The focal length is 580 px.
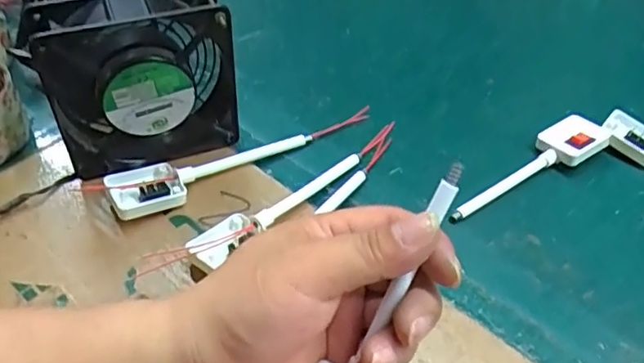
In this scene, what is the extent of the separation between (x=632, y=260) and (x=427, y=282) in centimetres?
21.4

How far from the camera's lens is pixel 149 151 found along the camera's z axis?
0.419 metres

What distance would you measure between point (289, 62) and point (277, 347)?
33.2 cm

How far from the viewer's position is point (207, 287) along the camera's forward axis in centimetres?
25.5

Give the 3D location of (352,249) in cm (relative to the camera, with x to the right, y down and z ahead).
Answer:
(1.3, 2.9, 24.3)

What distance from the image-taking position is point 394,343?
9.94 inches

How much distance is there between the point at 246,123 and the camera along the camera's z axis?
18.59 inches

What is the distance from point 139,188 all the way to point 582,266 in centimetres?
30.4

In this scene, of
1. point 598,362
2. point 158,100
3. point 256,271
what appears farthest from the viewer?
point 158,100

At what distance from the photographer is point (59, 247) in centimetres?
38.4

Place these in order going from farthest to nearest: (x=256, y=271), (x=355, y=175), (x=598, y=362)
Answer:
(x=355, y=175), (x=598, y=362), (x=256, y=271)

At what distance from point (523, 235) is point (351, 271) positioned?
20.8cm

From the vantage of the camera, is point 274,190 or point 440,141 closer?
point 274,190

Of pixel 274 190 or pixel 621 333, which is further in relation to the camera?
pixel 274 190

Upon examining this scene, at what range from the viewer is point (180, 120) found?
410 mm

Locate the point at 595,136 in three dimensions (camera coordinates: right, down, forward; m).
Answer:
(0.213, -0.035, 0.450)

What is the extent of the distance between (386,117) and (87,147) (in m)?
0.233

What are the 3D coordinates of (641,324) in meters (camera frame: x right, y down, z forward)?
(0.201, 0.089, 0.363)

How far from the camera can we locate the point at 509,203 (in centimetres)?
42.3

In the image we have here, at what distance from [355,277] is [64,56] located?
23.0cm

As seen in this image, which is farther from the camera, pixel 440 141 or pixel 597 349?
pixel 440 141

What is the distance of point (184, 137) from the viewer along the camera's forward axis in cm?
42.4

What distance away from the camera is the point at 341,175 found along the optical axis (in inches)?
16.76
